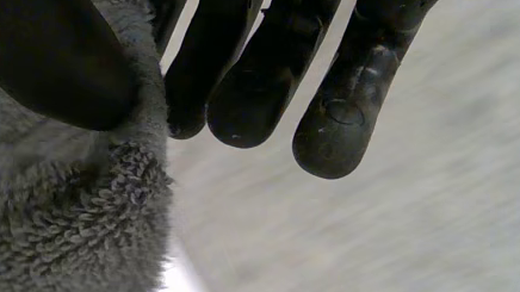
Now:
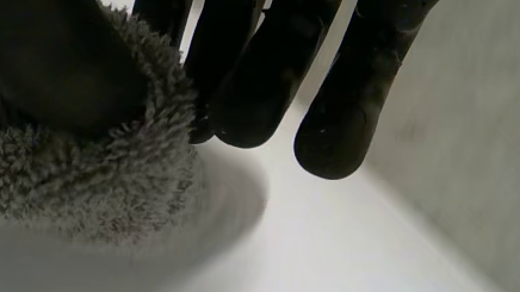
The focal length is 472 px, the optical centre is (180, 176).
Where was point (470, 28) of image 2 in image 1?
[315, 183]
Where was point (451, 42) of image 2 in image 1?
[298, 191]
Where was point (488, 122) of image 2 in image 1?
[317, 275]
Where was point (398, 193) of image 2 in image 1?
out of view
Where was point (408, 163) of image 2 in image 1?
out of view
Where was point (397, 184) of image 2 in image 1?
out of view
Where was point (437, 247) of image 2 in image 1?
out of view
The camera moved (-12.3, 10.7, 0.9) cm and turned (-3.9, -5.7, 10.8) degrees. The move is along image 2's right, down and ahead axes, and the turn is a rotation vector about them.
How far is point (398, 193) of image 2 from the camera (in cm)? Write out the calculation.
Match in image 1: out of view, so can't triangulate
Depth by eye ≈ 60.7 cm
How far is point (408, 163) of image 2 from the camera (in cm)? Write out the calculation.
Match in image 1: out of view, so can't triangulate
Depth by eye ≈ 59.7 cm
